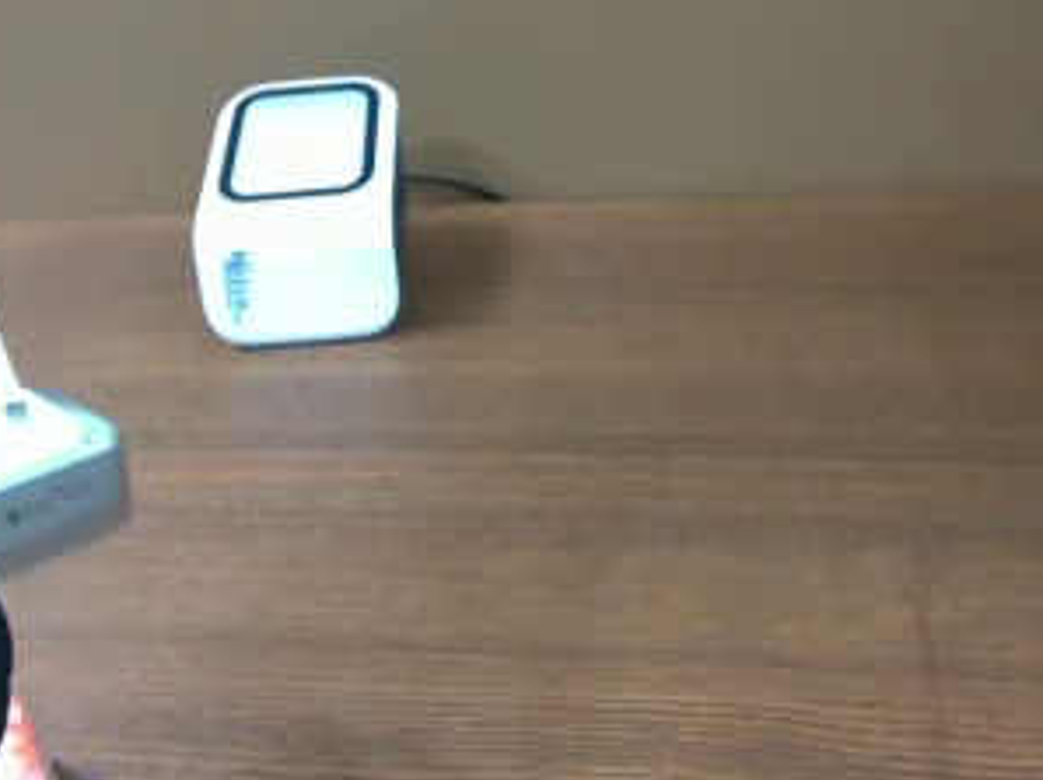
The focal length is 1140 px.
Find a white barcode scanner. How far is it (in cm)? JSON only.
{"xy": [299, 218], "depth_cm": 50.2}
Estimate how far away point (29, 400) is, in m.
0.248
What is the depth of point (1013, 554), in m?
0.363
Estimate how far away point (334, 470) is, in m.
0.431
